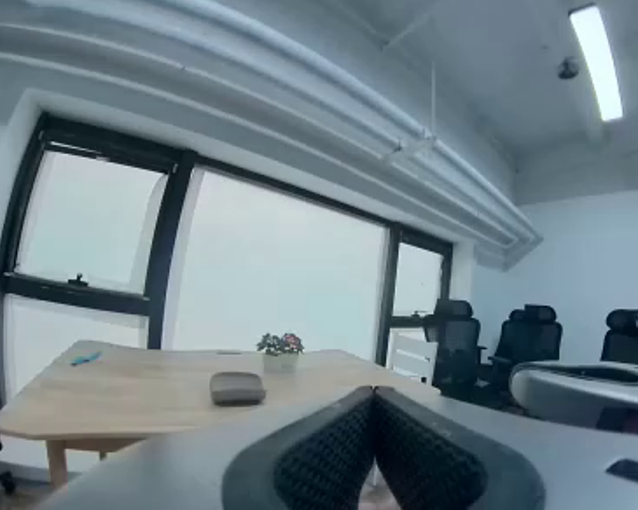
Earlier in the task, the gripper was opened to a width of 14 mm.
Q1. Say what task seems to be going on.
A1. No clear task is visible, as the empty gripper is simply facing the tables in the room.

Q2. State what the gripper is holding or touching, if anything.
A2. The gripper does not appear to be holding anything.

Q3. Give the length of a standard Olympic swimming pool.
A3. 50 metres

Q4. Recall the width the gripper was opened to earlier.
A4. The gripper was opened to 14 mm.

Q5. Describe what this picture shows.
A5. A gripper with dark textured fingers is in an office-like room with tables, a small potted plant, black chairs, large windows and pipes along the ceiling.

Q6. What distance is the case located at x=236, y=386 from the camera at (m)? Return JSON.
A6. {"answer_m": 0.74}

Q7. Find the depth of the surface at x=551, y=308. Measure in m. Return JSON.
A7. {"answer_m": 1.80}

